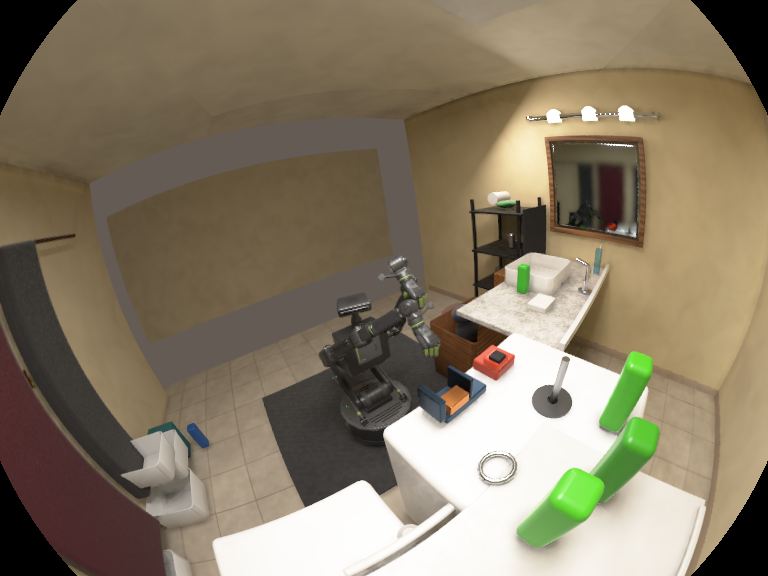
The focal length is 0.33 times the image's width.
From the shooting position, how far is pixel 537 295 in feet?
4.686

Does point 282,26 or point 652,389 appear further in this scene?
point 652,389

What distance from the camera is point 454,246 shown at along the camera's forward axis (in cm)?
325.3

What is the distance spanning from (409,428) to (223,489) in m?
1.704

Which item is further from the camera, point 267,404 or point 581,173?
point 267,404

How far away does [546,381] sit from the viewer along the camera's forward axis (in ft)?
2.473

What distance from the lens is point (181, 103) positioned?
3.411 ft

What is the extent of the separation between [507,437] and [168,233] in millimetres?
5304

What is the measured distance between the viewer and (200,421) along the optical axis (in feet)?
5.973

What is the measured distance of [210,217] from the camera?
3790mm

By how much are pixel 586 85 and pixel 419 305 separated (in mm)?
2357

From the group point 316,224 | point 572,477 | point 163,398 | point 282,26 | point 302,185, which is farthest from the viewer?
point 316,224

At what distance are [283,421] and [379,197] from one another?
16.708 feet

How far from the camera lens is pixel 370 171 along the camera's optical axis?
5.387 meters

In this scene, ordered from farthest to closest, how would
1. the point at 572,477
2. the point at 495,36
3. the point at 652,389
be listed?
the point at 652,389 → the point at 495,36 → the point at 572,477

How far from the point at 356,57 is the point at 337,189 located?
12.995 feet

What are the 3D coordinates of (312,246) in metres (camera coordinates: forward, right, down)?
(5.096, -1.488, -0.864)

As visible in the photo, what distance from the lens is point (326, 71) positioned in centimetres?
136.6

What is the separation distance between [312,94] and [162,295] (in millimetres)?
4391

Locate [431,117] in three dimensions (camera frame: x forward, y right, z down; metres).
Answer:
(2.701, 0.607, -2.180)

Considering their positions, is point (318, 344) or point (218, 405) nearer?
point (218, 405)

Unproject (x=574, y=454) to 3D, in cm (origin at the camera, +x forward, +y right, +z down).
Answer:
(45.6, 53.1, 46.4)

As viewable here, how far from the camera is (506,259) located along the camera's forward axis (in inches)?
103.61
